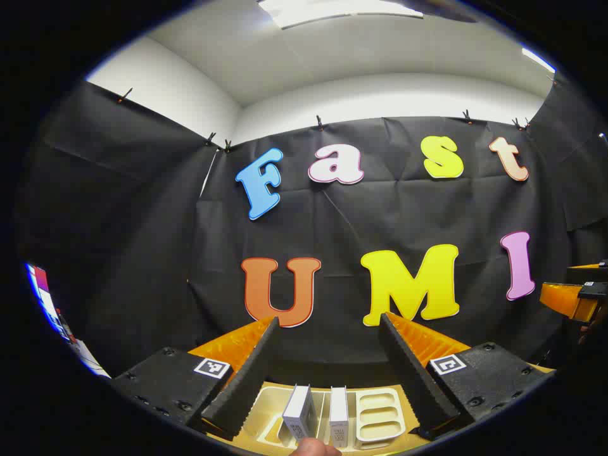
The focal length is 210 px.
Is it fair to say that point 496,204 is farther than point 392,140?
No

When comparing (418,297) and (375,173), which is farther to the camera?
(375,173)

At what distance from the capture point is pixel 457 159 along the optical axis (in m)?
0.602

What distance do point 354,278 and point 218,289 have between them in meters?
0.505

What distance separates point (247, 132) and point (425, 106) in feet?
4.197

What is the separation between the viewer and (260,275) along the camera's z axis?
0.671 metres

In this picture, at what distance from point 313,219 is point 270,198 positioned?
0.191 m

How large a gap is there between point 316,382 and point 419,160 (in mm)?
1036

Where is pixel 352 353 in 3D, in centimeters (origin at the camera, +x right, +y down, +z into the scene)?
(14.3, 47.0, 53.7)

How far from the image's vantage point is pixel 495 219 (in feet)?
1.596

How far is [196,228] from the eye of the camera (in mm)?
751

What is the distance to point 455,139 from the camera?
24.70 inches

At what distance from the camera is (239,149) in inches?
35.67

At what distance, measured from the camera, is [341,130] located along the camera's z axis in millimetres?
794

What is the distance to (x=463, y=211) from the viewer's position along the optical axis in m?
0.549

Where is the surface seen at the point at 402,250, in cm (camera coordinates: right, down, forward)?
(30.5, 8.0, 57.5)

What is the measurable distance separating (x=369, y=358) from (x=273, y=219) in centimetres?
64.4

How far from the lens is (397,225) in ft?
1.974

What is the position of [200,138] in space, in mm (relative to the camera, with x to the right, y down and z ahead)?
(-552, -517, 854)

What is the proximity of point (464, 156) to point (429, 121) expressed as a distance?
251mm
